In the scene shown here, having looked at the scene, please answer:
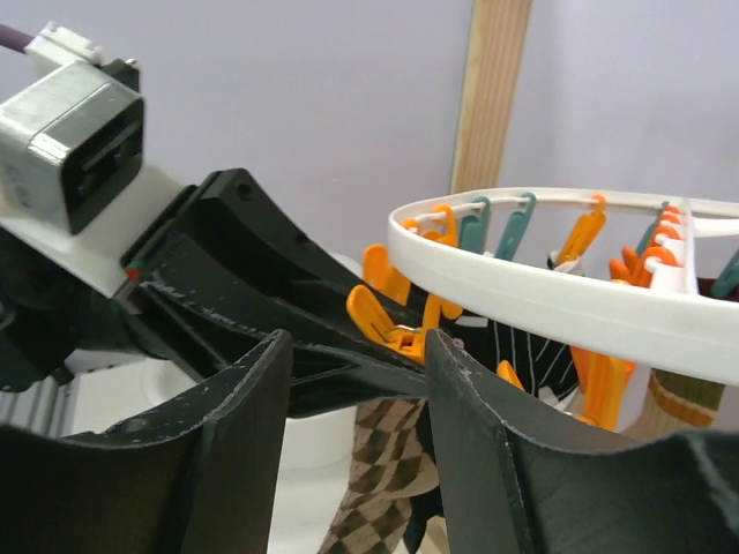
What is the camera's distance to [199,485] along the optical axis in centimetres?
6.9

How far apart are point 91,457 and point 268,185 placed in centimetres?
72.7

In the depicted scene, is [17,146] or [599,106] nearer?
[17,146]

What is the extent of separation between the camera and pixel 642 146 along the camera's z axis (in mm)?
505

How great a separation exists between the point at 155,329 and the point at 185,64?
55.3 centimetres

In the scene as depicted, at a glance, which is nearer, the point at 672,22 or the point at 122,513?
the point at 122,513

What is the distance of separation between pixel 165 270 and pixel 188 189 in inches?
1.98

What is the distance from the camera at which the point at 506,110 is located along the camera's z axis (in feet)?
1.321

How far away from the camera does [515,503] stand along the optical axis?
0.221ft

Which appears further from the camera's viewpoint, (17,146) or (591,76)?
(591,76)

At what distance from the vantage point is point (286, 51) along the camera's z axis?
63.7 centimetres

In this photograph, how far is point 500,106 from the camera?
397 millimetres

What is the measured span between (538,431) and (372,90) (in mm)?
712

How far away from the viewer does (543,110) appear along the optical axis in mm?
633

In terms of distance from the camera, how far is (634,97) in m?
0.505

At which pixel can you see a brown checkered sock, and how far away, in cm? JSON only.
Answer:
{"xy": [372, 476], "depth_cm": 26.7}

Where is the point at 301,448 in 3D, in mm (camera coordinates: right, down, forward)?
(-83, 207, 556)

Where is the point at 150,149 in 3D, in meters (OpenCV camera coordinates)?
(-0.316, -0.190, 0.649)
